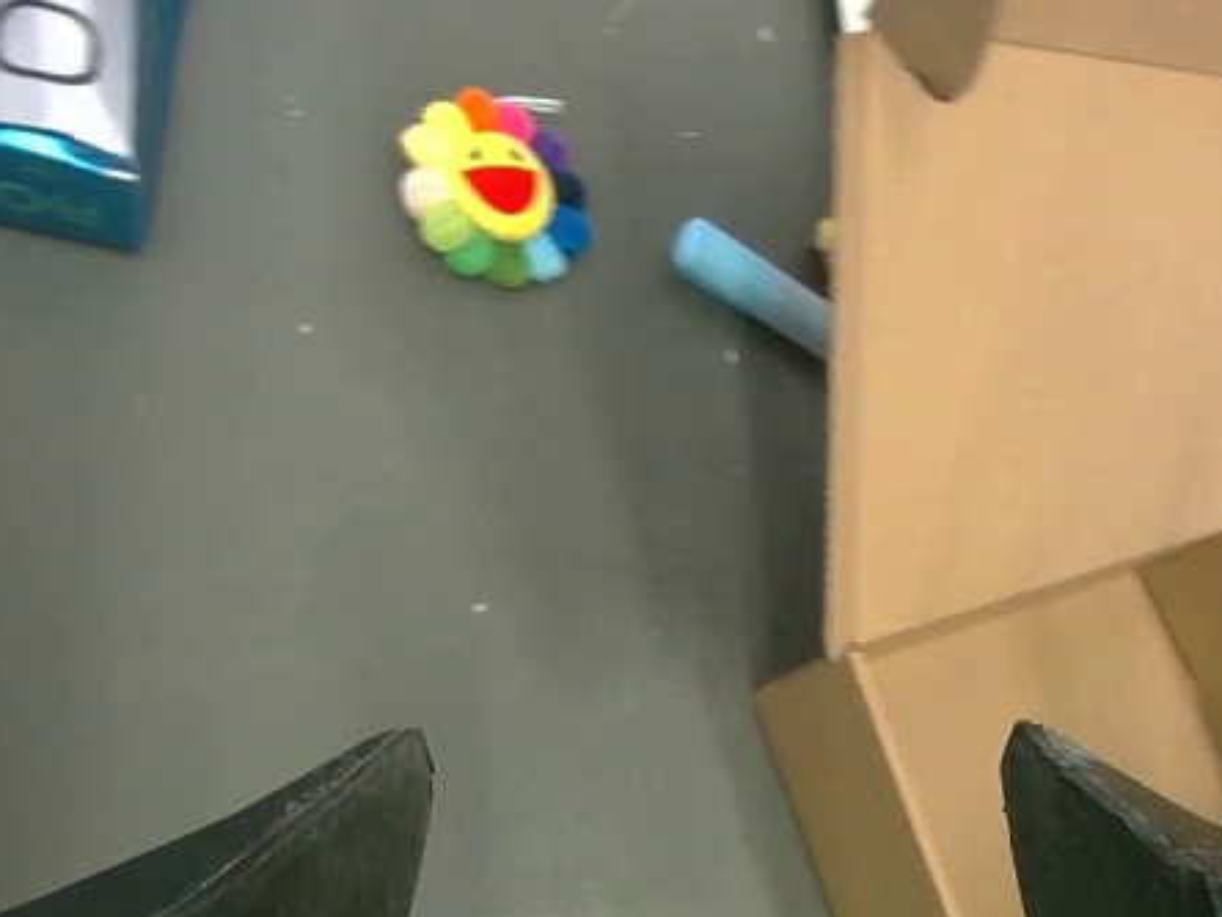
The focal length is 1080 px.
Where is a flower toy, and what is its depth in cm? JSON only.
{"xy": [491, 194], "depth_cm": 37.8}
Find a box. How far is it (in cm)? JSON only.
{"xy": [50, 97], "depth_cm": 27.9}
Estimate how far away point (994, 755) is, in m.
0.448
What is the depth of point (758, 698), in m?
0.393
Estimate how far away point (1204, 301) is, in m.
0.425
